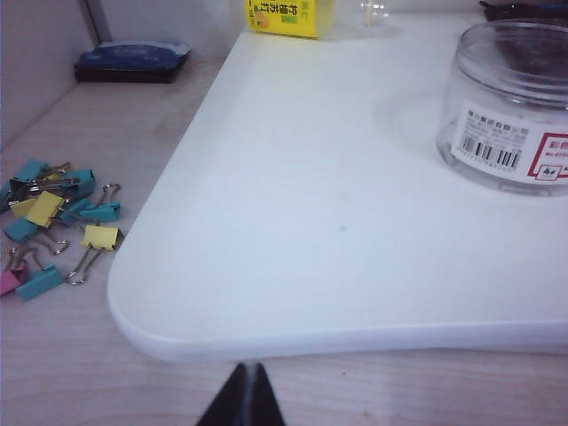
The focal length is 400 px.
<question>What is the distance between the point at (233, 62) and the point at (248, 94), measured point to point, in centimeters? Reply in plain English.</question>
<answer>Going straight from the point at (233, 62) to the point at (248, 94) covers 7.7 centimeters.</answer>
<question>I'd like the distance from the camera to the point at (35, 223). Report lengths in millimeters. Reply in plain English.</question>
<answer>The range from the camera to the point at (35, 223) is 296 millimeters.</answer>
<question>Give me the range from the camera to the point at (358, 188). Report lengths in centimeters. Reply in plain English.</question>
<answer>From the viewpoint of this photo, the point at (358, 188) is 24.6 centimeters away.</answer>
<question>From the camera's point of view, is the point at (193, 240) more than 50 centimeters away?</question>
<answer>no</answer>
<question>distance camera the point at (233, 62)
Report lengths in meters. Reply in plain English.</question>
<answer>The camera is separated from the point at (233, 62) by 0.410 meters.</answer>
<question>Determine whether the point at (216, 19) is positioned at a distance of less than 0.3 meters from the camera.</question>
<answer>no</answer>
